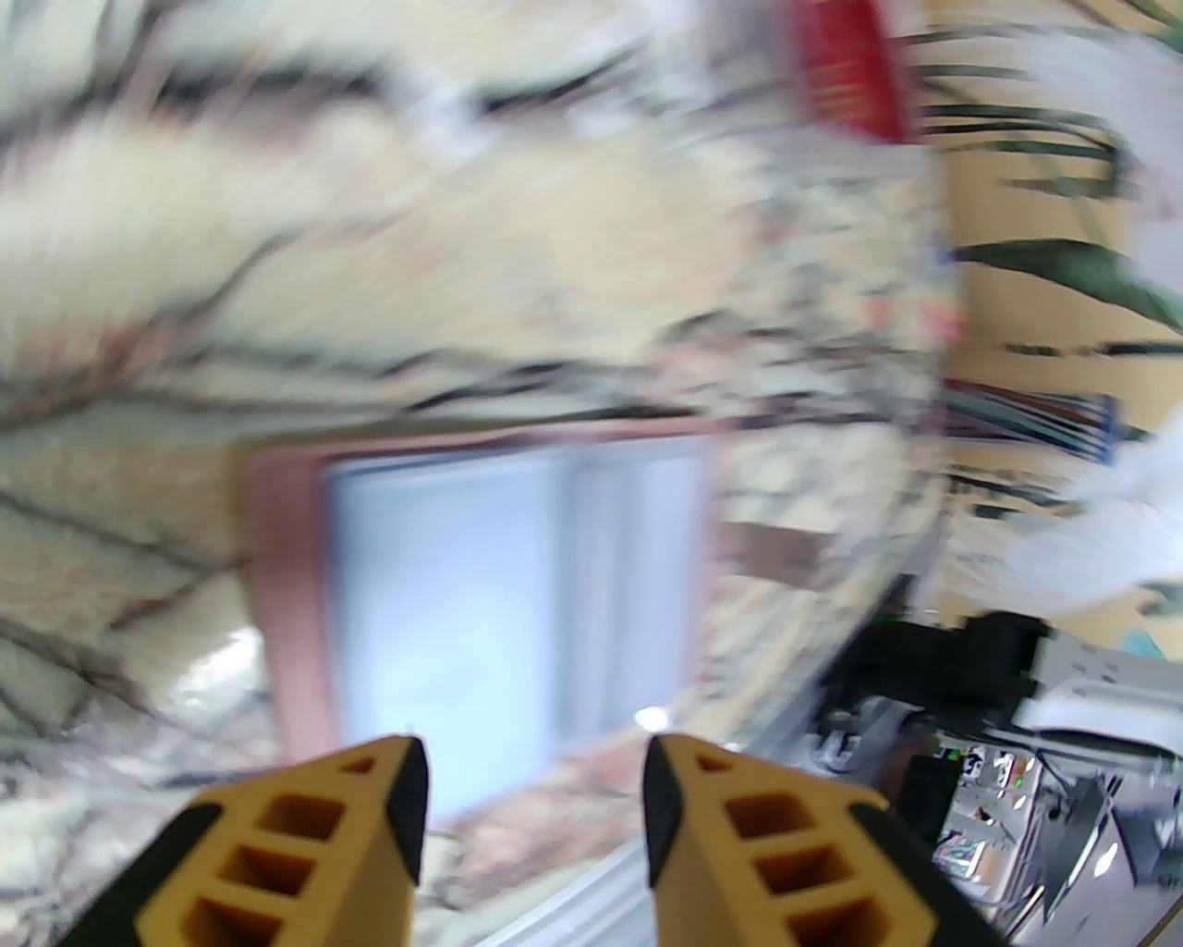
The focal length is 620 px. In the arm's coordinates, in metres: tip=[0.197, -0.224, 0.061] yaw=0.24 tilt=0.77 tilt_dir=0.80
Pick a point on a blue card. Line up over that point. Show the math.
Blue card: at (444, 611)
Going straight down, the gripper lands at: (362, 646)
Offset right in the picture: about 0.021 m
Offset up in the picture: about 0.005 m
Picture right, in the arm's axes = (cos(yaw), sin(yaw)) = (cos(0.24), sin(0.24)) = (0.971, 0.238)
Picture up, in the arm's axes = (-sin(yaw), cos(yaw)) = (-0.238, 0.971)
Move = offset right * picture right + offset up * picture up = 0.021 * (0.971, 0.238) + 0.005 * (-0.238, 0.971) = (0.019, 0.010) m
New position = tip + move = (0.197, -0.224) + (0.019, 0.010) = (0.216, -0.214) m
Length of the move = sqrt(0.019^2 + 0.010^2) = 0.021 m
Lined up to begin with (within 0.02 m)? 0.021 >= 0.02, so no
